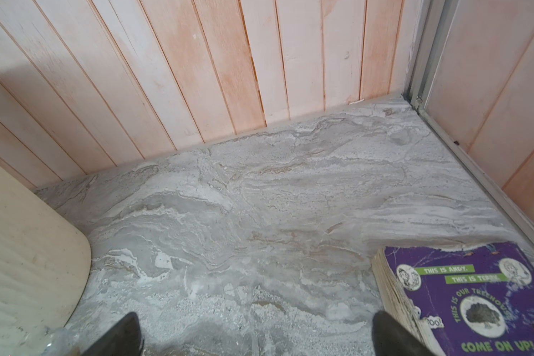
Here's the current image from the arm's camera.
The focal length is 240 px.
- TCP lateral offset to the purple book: 20.1 centimeters right
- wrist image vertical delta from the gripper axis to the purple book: 9.6 centimeters down
